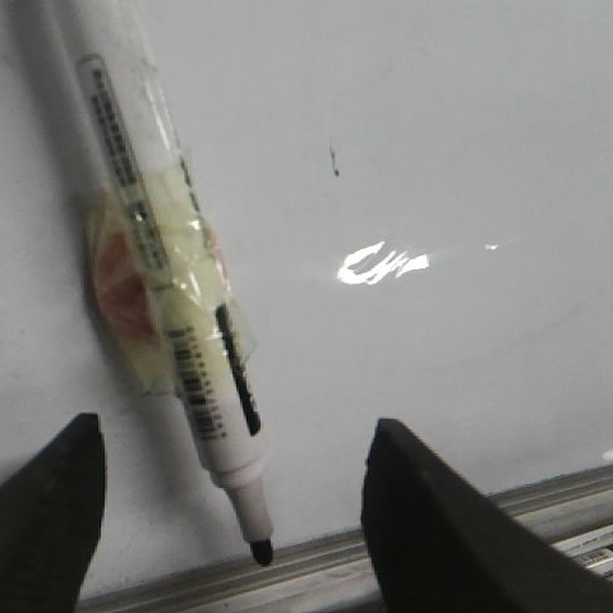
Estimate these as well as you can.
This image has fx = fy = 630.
(1) which way to nudge the arm for the marker located at <147, 185>, left or right
Use a full sentence.
Solution: Measured against the claw, the marker located at <147, 185> lies left.
(2) What advance is still needed to bring the fingertips level with the marker located at <147, 185>? [mm] Use a full sentence.
Solution: Only counting the approach direction, the marker located at <147, 185> is forward of the fingertip plane by 24 mm.
(3) How much up or down, in tool terms, separates the jaws' aim from the marker located at <147, 185>? [mm] Use a full sentence.
Solution: Relative to where the jaws point in the wrist view, the marker located at <147, 185> is 46 mm up.
